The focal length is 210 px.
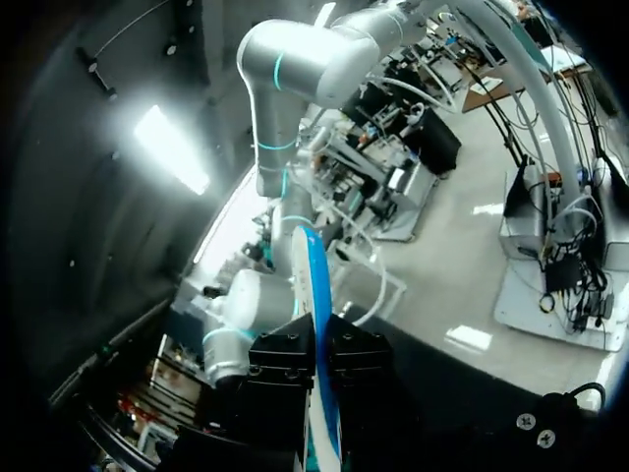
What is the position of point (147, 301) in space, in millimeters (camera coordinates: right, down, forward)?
(-3765, 1302, 3222)

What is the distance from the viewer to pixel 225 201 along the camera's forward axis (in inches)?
196.28

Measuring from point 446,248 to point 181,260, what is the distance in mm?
5463

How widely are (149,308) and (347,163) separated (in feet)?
16.06

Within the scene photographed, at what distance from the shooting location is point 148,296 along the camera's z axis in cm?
327.1

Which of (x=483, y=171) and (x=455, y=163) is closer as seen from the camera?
(x=483, y=171)

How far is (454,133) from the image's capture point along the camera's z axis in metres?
1.82

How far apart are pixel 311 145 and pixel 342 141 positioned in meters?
0.39

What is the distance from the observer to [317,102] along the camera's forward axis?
0.738 feet

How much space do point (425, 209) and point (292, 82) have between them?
1.82 metres

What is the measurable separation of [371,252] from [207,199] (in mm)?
3978

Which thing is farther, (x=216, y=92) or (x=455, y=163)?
(x=216, y=92)

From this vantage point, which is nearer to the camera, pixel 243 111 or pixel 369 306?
pixel 369 306

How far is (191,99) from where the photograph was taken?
65.08 inches

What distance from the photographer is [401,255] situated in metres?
1.70

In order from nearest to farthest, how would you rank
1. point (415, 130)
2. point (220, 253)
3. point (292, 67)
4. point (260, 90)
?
point (292, 67) → point (260, 90) → point (415, 130) → point (220, 253)

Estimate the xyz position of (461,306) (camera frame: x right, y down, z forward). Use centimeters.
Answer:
(78.5, 36.0, 92.4)

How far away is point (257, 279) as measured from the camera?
11.66 inches

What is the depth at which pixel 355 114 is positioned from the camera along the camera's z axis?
1784 mm

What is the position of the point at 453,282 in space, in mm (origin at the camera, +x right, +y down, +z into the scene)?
(815, 251, 1069)

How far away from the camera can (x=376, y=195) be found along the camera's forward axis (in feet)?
7.12

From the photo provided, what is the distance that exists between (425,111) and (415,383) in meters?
2.10

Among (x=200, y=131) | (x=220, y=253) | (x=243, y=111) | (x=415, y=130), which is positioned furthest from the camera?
(x=220, y=253)
